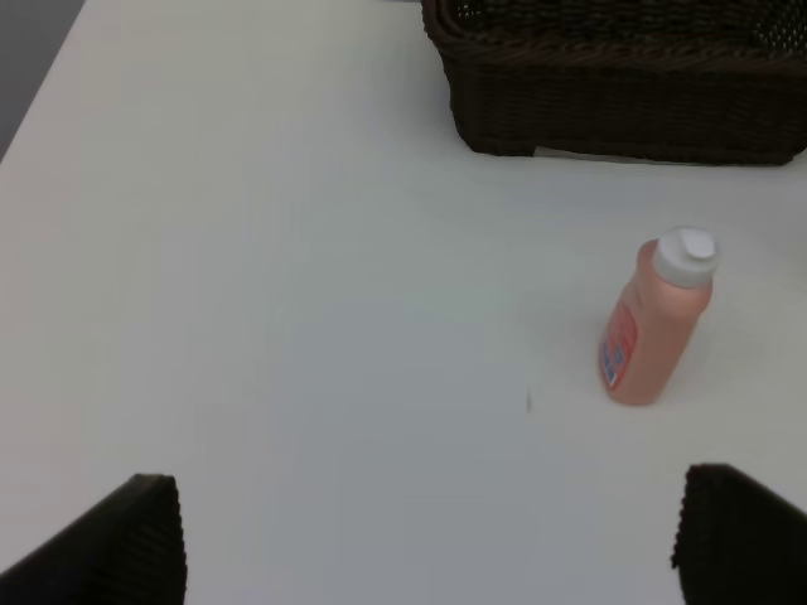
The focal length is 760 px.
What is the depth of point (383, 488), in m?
0.381
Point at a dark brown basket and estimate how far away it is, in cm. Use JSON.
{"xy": [665, 81], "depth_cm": 45.7}
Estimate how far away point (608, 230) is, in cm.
49.3
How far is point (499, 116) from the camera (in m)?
0.500
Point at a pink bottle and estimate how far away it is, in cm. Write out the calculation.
Pixel: (662, 303)
Opposite edges: (620, 298), (693, 329)
Size in pixels = √((693 - 620)² + (329 - 298)²) = 79 px
Real size ≈ 3.9 cm
Distance from the camera = focal length · real size / size in pixels = 760 · 3.9 / 79 = 37.5 cm
